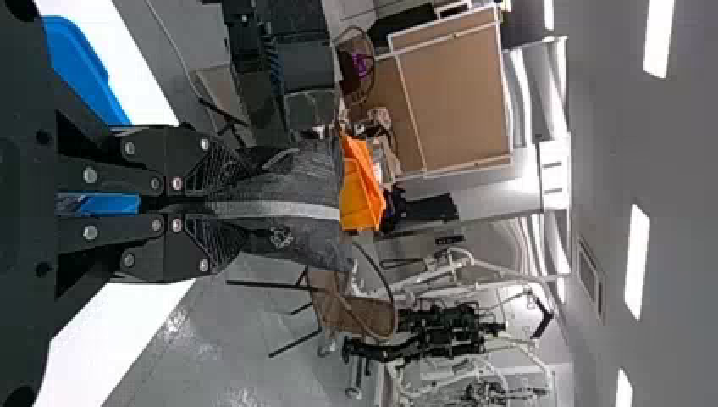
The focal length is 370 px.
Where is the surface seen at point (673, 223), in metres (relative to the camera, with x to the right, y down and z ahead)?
(2.344, 0.161, 2.771)

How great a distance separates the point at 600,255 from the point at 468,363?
6.893ft

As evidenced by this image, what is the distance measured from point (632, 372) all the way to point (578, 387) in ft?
8.395

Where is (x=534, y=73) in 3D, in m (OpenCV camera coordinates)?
(1.903, -1.438, 4.106)

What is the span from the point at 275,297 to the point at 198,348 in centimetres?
71.3

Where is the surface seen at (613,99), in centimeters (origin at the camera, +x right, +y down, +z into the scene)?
(231.8, -95.6, 339.4)

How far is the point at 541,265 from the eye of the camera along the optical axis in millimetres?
5117

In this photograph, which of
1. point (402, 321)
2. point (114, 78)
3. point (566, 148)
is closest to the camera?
point (114, 78)

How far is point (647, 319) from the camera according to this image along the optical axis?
342.5 cm

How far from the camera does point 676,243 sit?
9.118 ft

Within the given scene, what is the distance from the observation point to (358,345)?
323.1cm

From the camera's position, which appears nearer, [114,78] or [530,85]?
[114,78]

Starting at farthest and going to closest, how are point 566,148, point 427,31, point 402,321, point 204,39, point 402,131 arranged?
point 566,148 > point 402,131 > point 427,31 > point 402,321 > point 204,39

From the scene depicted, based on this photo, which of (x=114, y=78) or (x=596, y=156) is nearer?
(x=114, y=78)

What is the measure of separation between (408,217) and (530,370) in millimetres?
3130

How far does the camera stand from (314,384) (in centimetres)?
262.4

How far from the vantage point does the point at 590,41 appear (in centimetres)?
368.6

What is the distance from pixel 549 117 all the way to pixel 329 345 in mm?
3509

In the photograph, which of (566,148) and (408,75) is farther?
(566,148)

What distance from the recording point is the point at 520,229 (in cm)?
489.1

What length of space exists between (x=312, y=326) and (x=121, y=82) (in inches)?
96.21

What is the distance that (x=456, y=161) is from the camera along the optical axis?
3879 mm

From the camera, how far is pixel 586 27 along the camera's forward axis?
146.38 inches
